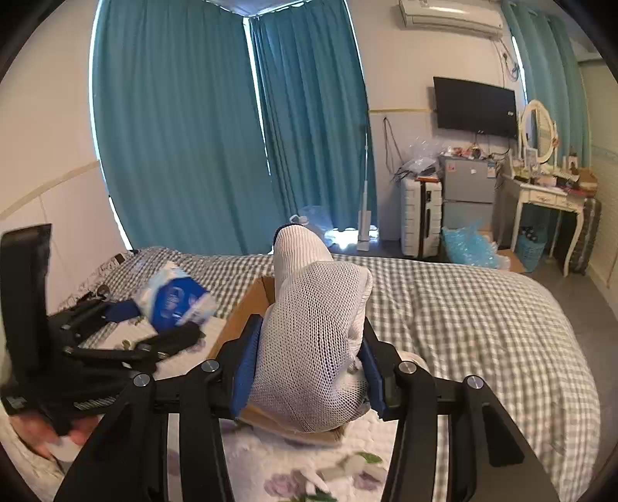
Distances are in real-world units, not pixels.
How far would I have to move to get from the spot at pixel <257, 233> to the spot at pixel <302, 241> in a straight line?
185.9 centimeters.

The spot at pixel <328, 461> is how far from the camera?
23.2 centimeters.

How far is the spot at pixel <395, 243> from me, looking through this camera?
198.8 centimeters.

The spot at pixel <257, 233> or the spot at pixel <153, 247>, farther from camera?
The spot at pixel <257, 233>.

Would you say the spot at pixel <336, 177> lies more than 100 centimeters from where the camera is? (yes/no)
Yes.

